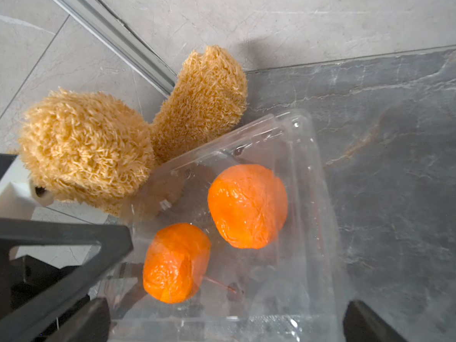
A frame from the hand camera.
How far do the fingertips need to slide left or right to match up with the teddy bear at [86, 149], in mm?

left: 83 millimeters

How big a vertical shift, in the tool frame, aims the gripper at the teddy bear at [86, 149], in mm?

up: 29 millimeters

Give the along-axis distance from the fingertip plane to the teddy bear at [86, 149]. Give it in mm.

72 millimeters

